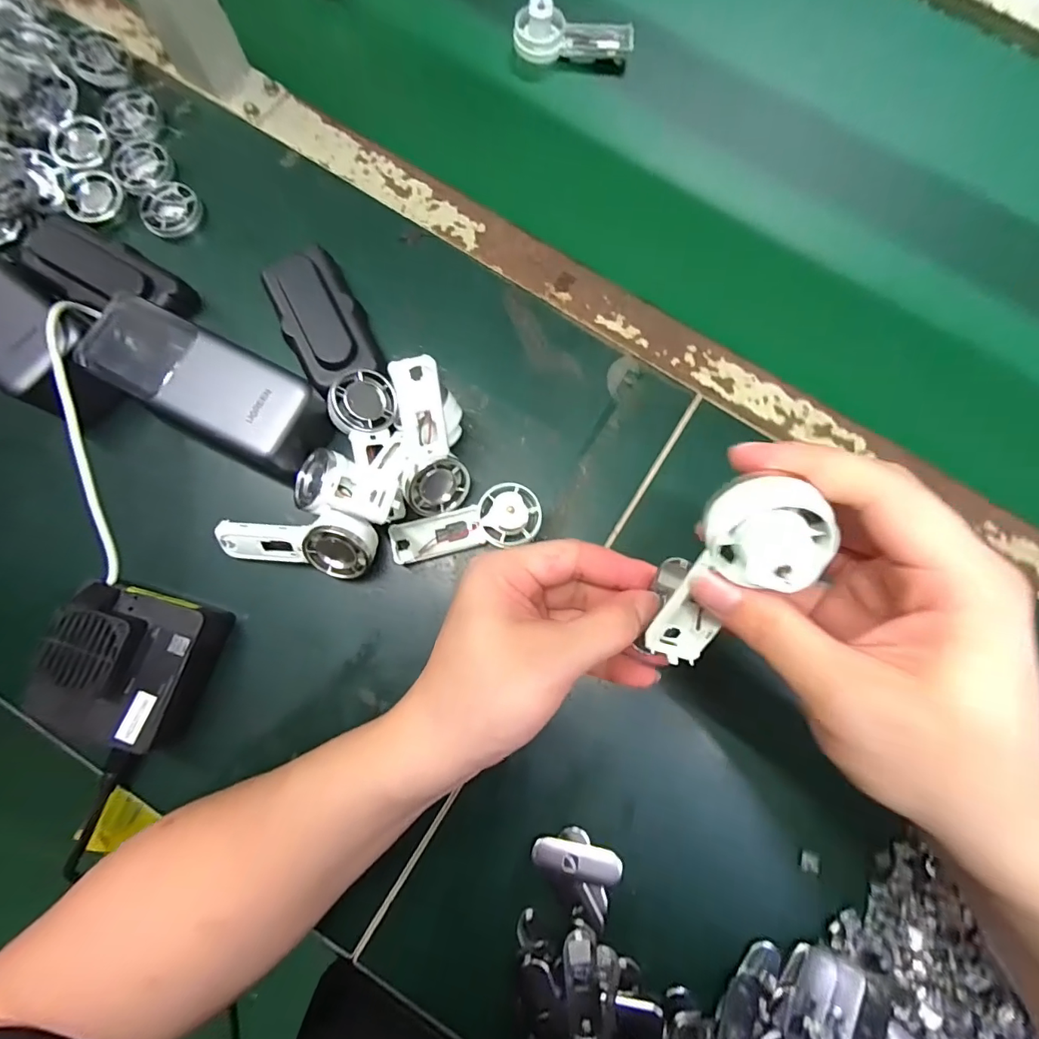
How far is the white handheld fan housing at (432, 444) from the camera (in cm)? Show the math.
Opposite edges: (419, 355), (437, 514)
True span: about 9.2 cm
Span in the image = sqrt((437 - 419)^2 + (514 - 355)^2) = 160 px
Focal length: about 490 px
Distance = focal length * true span / span in the image = 490 * 9.2 / 160 = 28.2 cm
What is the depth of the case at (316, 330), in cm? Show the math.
Opposite edges: (293, 254), (345, 376)
True span: about 8.8 cm
Span in the image = sqrt((345 - 293)^2 + (376 - 254)^2) = 133 px
Distance = focal length * true span / span in the image = 490 * 8.8 / 133 = 32.4 cm
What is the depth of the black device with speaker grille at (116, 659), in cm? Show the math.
Opposite edges: (156, 591), (83, 749)
True span: about 9.8 cm
Span in the image = sqrt((156 - 83)^2 + (749 - 591)^2) = 174 px
Distance = focal length * true span / span in the image = 490 * 9.8 / 174 = 27.6 cm
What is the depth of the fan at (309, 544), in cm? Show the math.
Opposite edges: (216, 526), (375, 557)
True span: about 9.9 cm
Span in the image = sqrt((375 - 216)^2 + (557 - 526)^2) = 162 px
Distance = focal length * true span / span in the image = 490 * 9.9 / 162 = 29.9 cm
